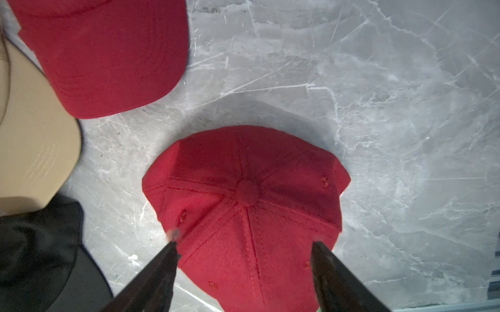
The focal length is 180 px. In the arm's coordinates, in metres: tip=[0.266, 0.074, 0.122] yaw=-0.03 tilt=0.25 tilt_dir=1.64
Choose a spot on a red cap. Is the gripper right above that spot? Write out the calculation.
Red cap: at (247, 187)
Going straight down, the gripper lands at: (246, 227)
Gap right in the picture ≈ 0.000 m
Gap up in the picture ≈ 0.024 m
Picture right, in the arm's axes = (cos(yaw), sin(yaw)) = (cos(-0.03), sin(-0.03)) = (1.000, -0.030)
Picture up, in the arm's axes = (-sin(yaw), cos(yaw)) = (0.030, 1.000)
Move = gap right * picture right + gap up * picture up = 0.000 * (1.000, -0.030) + 0.024 * (0.030, 1.000) = (0.001, 0.024) m
New position = tip + move = (0.266, 0.074) + (0.001, 0.024) = (0.267, 0.098) m
Length of the move = sqrt(0.001^2 + 0.024^2) = 0.024 m
Lined up (within 0.02 m)? 0.024 >= 0.02, so no
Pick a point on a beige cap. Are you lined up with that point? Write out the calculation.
Beige cap: at (40, 140)
Going straight down, the gripper lands at: (246, 227)
Gap right in the picture ≈ -0.228 m
Gap up in the picture ≈ 0.040 m
Picture right, in the arm's axes = (cos(yaw), sin(yaw)) = (cos(-0.03), sin(-0.03)) = (1.000, -0.030)
Picture up, in the arm's axes = (-sin(yaw), cos(yaw)) = (0.030, 1.000)
Move = gap right * picture right + gap up * picture up = -0.228 * (1.000, -0.030) + 0.040 * (0.030, 1.000) = (-0.227, 0.047) m
New position = tip + move = (0.266, 0.074) + (-0.227, 0.047) = (0.039, 0.121) m
Length of the move = sqrt((-0.227)^2 + 0.047^2) = 0.232 m
Lined up (within 0.02 m)? 0.232 >= 0.02, so no
